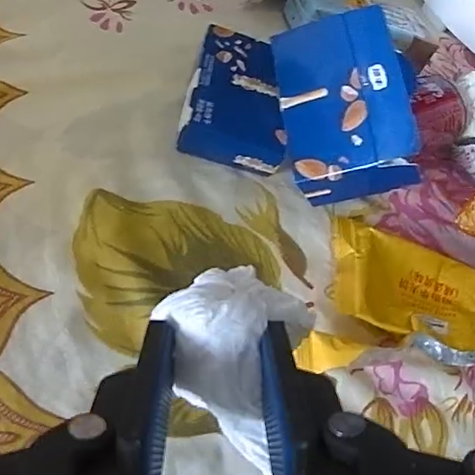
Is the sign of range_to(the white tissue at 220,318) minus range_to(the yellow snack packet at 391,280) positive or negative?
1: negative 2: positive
1: negative

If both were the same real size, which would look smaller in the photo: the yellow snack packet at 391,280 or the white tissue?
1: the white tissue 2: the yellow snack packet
2: the yellow snack packet

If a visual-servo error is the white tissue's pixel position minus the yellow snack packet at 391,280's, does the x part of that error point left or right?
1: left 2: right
1: left

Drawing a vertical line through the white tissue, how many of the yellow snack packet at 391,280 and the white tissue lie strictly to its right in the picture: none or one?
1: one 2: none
1: one

